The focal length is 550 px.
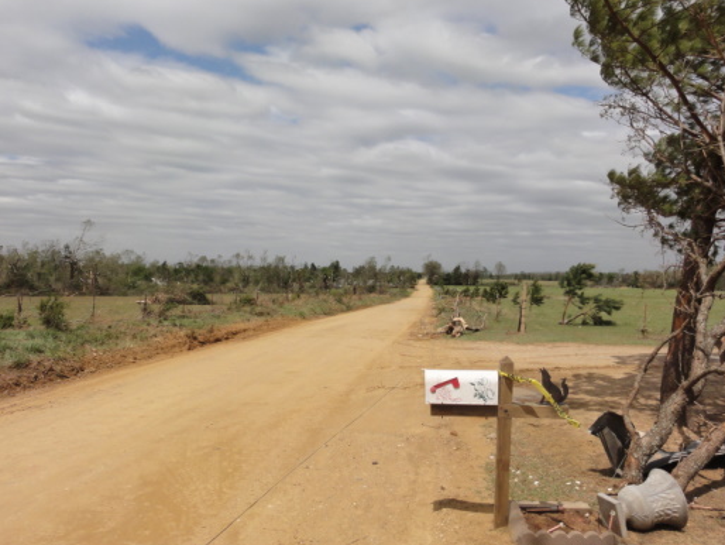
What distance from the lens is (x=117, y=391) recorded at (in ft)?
29.1

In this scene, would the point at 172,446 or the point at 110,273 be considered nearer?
the point at 172,446

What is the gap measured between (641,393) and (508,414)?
24.2 feet

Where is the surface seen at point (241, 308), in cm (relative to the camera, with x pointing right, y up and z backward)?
(-545, -166, -2502)

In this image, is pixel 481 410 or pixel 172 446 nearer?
pixel 481 410

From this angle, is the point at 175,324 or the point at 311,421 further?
the point at 175,324

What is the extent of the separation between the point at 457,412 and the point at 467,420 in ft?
13.4

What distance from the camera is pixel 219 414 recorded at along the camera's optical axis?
25.0ft

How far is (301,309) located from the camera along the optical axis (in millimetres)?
26395

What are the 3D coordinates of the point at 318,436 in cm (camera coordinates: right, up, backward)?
(-55, -206, -683)

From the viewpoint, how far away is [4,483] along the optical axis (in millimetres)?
5132

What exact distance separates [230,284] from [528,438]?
37.8 meters

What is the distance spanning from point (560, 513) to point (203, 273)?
4347 cm

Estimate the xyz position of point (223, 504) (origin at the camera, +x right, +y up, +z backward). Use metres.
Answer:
(-1.23, -2.05, -4.82)

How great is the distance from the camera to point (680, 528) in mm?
4229

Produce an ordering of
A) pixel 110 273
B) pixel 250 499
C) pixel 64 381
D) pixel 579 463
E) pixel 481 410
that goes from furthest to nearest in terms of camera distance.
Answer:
pixel 110 273
pixel 64 381
pixel 579 463
pixel 250 499
pixel 481 410

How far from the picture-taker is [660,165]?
7171mm

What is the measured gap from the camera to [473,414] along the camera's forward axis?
409 centimetres

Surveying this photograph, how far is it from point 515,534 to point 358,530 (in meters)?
1.23

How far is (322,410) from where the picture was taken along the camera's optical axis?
8136 mm

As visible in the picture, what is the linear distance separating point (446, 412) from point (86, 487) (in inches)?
136

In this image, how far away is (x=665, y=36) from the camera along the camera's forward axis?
5.84 m

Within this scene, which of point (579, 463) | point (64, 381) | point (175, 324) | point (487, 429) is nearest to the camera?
point (579, 463)
